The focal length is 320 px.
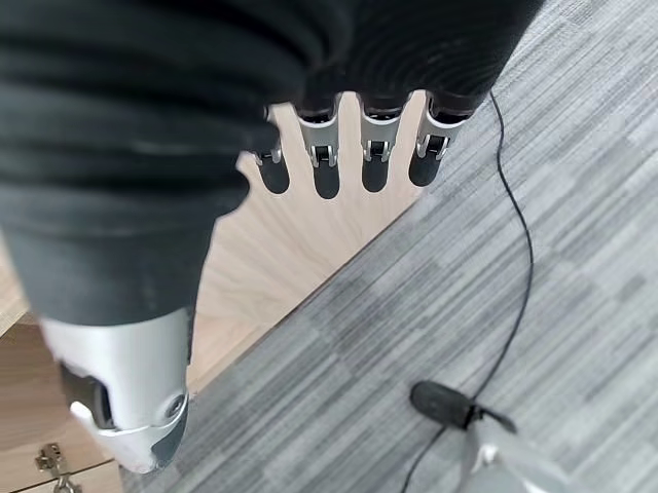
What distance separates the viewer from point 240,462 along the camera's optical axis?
2.091ft

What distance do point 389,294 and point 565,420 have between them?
1.182ft

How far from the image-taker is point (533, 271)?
620 mm

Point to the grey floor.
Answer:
[494,309]

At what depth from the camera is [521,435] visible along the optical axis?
0.56 m

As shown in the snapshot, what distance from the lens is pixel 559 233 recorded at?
62.7 centimetres

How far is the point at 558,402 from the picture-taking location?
22.05 inches

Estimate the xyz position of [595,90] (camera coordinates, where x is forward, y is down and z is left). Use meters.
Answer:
(0.678, -0.358, -0.598)

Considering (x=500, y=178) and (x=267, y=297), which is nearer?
(x=267, y=297)

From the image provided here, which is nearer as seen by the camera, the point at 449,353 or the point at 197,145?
the point at 197,145

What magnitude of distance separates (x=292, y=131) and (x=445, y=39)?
244 millimetres

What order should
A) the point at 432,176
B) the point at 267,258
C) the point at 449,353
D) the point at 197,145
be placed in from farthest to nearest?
the point at 449,353 → the point at 267,258 → the point at 432,176 → the point at 197,145

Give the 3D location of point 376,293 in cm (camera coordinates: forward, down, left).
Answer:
(66.7, 6.6, -13.4)

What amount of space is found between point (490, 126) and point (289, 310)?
58.4 cm

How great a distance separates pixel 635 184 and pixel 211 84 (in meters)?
0.87

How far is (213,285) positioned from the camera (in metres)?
0.38

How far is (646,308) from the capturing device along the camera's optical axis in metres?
0.57

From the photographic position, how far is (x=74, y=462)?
55.0 centimetres
